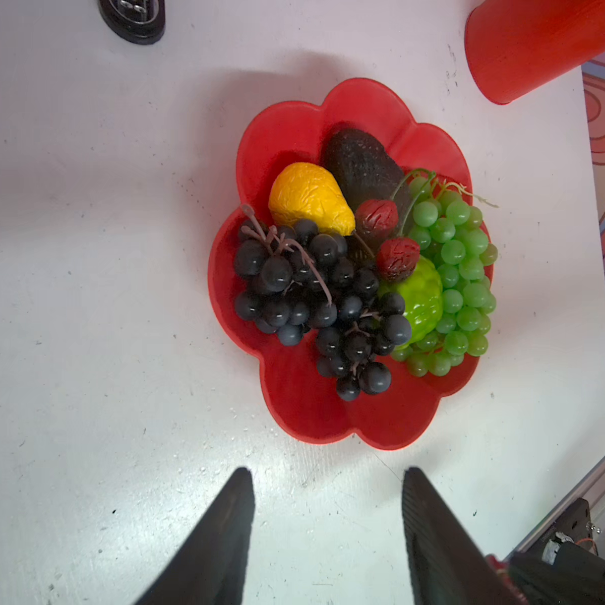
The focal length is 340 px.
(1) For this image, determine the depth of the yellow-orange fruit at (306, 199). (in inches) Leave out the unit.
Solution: 8.6
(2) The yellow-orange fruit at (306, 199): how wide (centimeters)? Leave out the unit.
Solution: 3.5
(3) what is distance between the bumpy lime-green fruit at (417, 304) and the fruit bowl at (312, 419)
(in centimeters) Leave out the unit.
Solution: 10.4
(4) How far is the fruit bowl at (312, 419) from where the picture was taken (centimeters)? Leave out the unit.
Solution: 23.0
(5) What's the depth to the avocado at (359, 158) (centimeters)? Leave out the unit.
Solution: 24.1
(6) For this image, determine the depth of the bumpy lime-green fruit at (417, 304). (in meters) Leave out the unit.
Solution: 0.240
